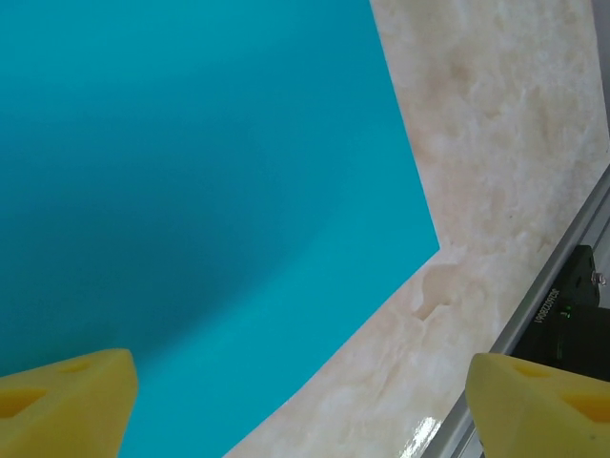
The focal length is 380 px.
1. Where along the depth axis is the surface at <64, 180>, counting from the camera?
A: 21.9 centimeters
B: 46.3 centimeters
C: 10.3 centimeters
C: 10.3 centimeters
2. what is distance of the surface at <93, 155> to the camera
A: 15.5 centimeters
B: 7.5 centimeters
C: 10.7 centimeters
D: 5.2 centimeters
C: 10.7 centimeters
3. Along the optical axis, what's the offset from the surface at <111, 164> to the surface at <568, 282>?
A: 6.4 centimeters
B: 3.6 centimeters
C: 20.1 centimeters
D: 11.3 centimeters
C: 20.1 centimeters
4. Please report the distance between the lens and the surface at <372, 52>.
A: 7.6 centimeters
B: 17.6 centimeters
C: 11.5 centimeters
B: 17.6 centimeters
5. Under 4 centimeters from the camera, the surface at <578, 410>?
A: Yes
B: No
B: No
